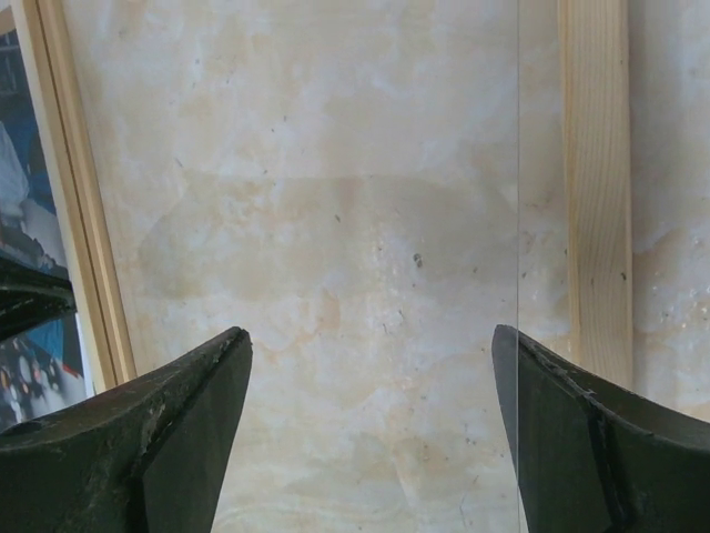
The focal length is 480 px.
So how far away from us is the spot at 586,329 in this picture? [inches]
It's roughly 6.7 in from the lens.
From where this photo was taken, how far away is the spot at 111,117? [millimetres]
It's roughly 307 mm from the lens.
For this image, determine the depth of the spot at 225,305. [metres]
0.280 m, roughly.
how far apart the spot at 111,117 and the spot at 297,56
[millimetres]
Best guess: 153 mm.
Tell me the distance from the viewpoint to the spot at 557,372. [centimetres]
Approximately 10.1 cm.
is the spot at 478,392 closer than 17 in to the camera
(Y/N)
Y
